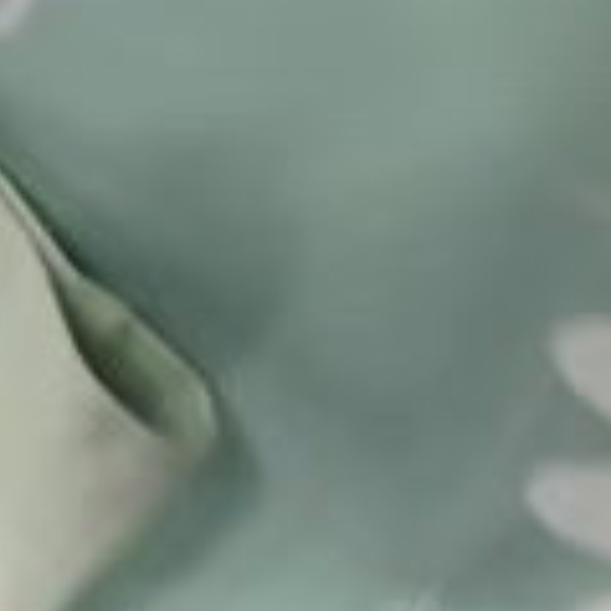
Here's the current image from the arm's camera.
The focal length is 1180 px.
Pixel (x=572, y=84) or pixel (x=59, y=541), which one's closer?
pixel (x=572, y=84)

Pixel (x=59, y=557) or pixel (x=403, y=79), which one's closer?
pixel (x=403, y=79)

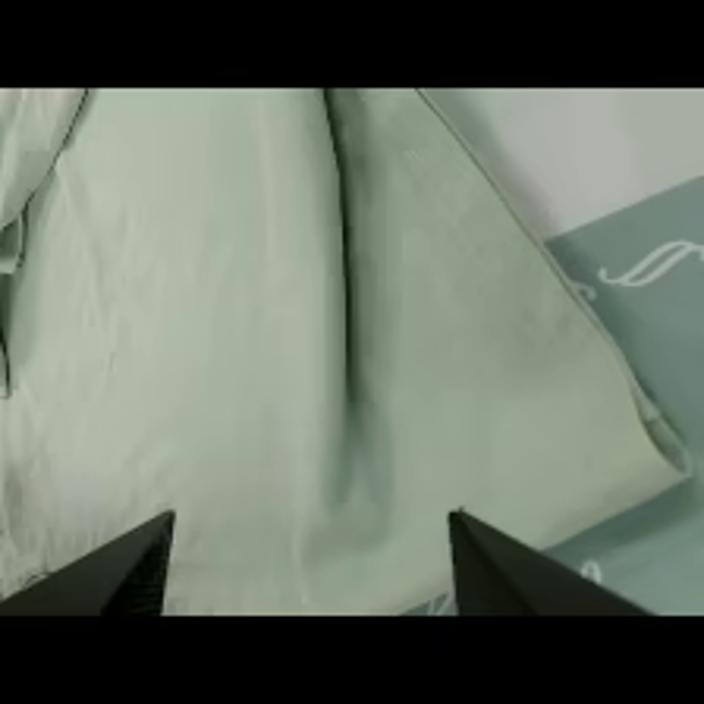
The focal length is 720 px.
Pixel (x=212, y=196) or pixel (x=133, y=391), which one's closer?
pixel (x=212, y=196)

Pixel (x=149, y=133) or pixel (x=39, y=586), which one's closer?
pixel (x=39, y=586)

